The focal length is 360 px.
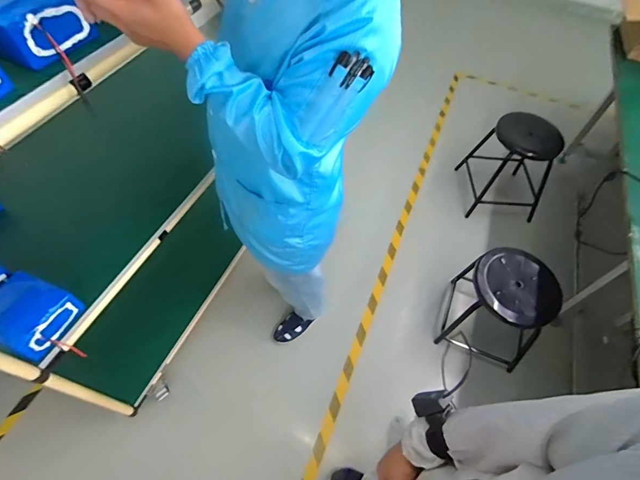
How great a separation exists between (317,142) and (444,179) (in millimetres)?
1530

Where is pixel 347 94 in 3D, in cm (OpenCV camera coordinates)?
(4.2, -21.3, 53.2)

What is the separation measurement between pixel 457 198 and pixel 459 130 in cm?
50.8

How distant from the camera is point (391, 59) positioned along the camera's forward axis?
1.796 feet

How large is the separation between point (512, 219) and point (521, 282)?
0.627 m

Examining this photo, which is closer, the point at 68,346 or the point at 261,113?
the point at 261,113

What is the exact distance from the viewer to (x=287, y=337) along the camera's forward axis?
1483 millimetres

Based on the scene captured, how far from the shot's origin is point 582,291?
4.581 feet

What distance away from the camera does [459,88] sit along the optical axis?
2287mm

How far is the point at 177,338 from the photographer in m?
1.490

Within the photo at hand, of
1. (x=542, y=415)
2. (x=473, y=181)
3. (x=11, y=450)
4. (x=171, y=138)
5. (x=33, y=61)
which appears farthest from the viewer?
(x=473, y=181)

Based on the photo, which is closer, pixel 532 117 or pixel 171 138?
pixel 171 138

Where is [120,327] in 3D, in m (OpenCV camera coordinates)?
(-0.699, 0.310, 1.334)

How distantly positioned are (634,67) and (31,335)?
78.41 inches

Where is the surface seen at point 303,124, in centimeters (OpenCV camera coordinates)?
(-2.4, -17.6, 55.6)

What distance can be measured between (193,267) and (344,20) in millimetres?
1234

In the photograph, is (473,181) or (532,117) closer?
(532,117)

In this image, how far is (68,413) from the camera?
1.441 metres

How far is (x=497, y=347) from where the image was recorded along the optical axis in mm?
1425

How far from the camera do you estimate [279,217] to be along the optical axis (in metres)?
0.836

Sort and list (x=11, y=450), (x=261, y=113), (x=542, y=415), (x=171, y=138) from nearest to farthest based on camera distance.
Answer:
1. (x=542, y=415)
2. (x=261, y=113)
3. (x=171, y=138)
4. (x=11, y=450)

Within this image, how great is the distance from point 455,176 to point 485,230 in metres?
0.344

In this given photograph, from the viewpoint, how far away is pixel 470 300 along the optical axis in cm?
158.6
